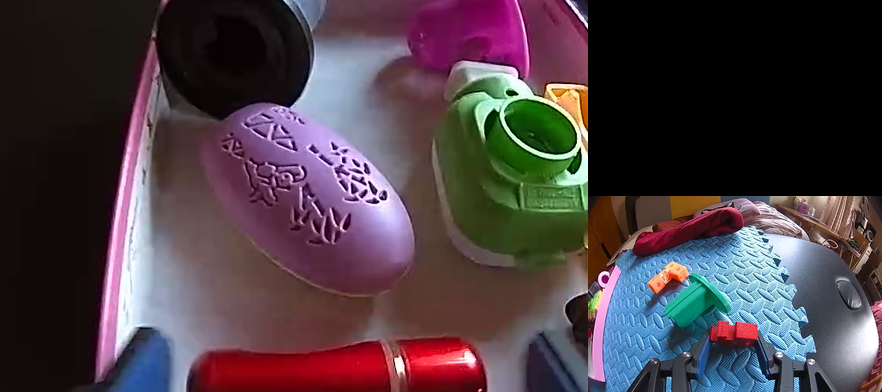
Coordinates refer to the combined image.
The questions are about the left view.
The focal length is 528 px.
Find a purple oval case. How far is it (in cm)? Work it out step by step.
Pixel: (309, 209)
Endpoints: (263, 254), (352, 147)
Size in pixels = sqrt((352 - 263)^2 + (254 - 147)^2) = 139 px
Real size ≈ 4.0 cm
Distance from the camera = focal length * real size / size in pixels = 528 * 4.0 / 139 = 15.2 cm
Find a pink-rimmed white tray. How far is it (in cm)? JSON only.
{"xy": [133, 182], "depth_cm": 14.3}
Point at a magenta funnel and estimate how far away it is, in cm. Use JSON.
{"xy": [471, 27], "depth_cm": 20.3}
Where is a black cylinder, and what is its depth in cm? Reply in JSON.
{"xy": [236, 45], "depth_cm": 17.4}
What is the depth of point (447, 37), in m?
0.208
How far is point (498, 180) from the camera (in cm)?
14.5
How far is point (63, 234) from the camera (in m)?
0.176
